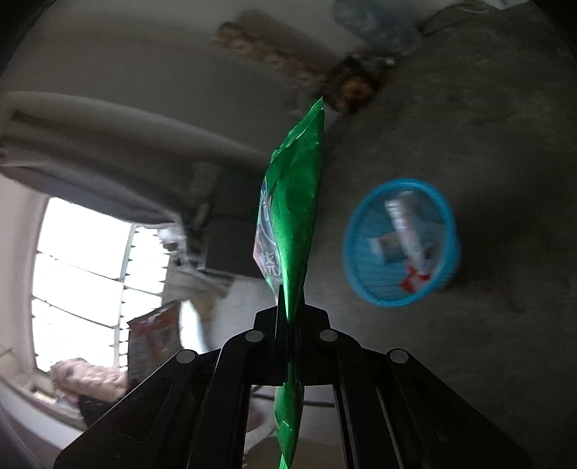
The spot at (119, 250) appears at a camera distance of 192.1 cm.
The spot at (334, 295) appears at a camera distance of 74.2 cm.
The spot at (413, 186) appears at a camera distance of 33.6 cm.
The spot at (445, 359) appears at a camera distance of 35.9 cm.
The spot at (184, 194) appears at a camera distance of 111.5 cm.
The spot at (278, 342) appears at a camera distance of 7.9 cm.
